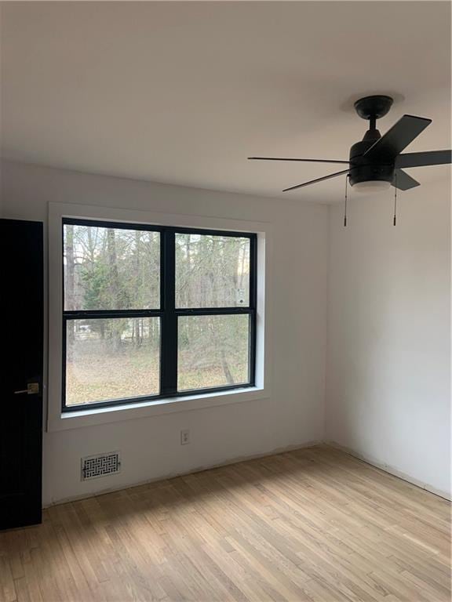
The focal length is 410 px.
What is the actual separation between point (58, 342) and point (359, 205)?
9.65 feet

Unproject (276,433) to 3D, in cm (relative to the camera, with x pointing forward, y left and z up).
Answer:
(409, -50, -132)

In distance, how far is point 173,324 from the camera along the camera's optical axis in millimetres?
3584

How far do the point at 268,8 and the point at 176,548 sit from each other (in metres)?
2.79

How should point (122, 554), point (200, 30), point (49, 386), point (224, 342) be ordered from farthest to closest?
point (224, 342) > point (49, 386) > point (122, 554) > point (200, 30)

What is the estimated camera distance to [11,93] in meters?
1.79

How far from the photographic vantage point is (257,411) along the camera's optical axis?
13.0 ft

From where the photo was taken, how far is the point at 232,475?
357 centimetres

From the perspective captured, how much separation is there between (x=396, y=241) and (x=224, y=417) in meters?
2.19

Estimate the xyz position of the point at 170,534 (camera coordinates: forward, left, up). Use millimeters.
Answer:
(2707, 364, -1537)

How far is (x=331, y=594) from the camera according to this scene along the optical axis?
7.13ft

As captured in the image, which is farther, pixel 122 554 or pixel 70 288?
pixel 70 288

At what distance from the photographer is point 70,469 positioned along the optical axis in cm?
309

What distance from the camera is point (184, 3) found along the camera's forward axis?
1191mm

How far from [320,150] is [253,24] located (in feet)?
4.40

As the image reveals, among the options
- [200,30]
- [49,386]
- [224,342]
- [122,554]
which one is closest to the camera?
[200,30]

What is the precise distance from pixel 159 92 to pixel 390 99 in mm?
1006

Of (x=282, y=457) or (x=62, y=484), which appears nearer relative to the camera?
(x=62, y=484)

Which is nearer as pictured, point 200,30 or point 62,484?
point 200,30

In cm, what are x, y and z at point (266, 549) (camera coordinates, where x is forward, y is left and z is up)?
(256, -25, -155)

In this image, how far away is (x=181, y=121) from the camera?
6.84 feet

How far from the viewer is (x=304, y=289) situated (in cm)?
420

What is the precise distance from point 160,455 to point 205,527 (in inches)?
32.1
